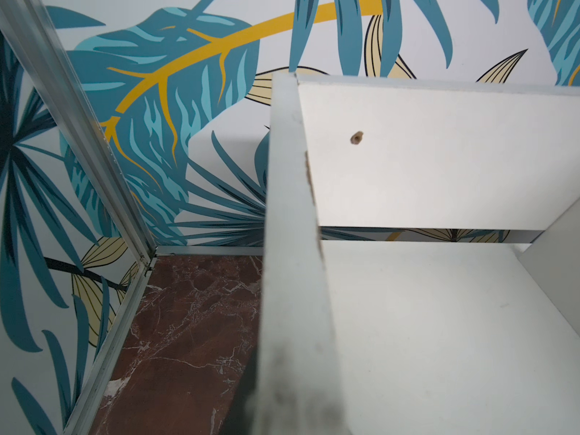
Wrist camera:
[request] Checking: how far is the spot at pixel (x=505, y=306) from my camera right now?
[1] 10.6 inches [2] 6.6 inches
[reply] 2
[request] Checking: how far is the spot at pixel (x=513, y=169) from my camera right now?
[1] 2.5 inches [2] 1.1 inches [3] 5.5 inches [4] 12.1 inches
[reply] 3
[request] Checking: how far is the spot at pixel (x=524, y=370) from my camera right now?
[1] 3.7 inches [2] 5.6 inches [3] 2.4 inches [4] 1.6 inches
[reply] 2
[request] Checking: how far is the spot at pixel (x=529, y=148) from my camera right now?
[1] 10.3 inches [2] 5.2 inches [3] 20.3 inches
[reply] 2
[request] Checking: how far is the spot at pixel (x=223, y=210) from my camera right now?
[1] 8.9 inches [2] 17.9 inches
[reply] 2
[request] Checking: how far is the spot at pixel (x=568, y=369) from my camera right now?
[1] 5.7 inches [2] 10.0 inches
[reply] 1
